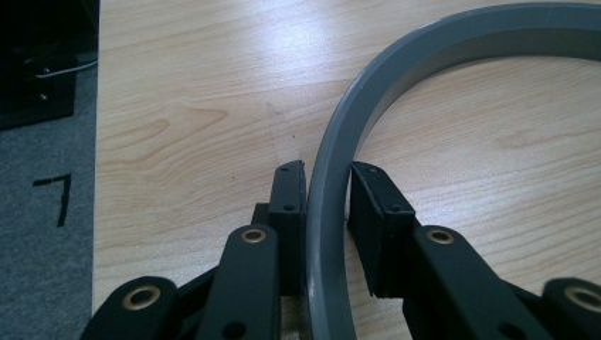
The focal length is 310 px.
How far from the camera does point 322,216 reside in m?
0.088

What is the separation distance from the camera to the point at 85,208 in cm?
83.1

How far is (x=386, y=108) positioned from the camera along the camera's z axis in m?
0.135

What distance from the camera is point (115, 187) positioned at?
118 millimetres

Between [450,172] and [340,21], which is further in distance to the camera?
[340,21]

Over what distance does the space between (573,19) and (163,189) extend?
20.3 centimetres

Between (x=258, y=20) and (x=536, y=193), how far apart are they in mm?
161

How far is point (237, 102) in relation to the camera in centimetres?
14.2

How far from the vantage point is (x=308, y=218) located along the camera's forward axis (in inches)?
3.46

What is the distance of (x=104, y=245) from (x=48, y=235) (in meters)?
0.912

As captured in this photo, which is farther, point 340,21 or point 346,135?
point 340,21

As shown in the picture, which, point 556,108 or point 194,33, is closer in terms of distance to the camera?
point 556,108

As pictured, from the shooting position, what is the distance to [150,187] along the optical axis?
0.118 meters

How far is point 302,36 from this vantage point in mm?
169

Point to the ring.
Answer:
(396, 64)

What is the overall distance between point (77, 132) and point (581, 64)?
1.179m

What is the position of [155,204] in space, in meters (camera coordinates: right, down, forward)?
(-0.054, 0.013, 0.115)

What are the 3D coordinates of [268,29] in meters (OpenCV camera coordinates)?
(-0.018, -0.079, 0.172)
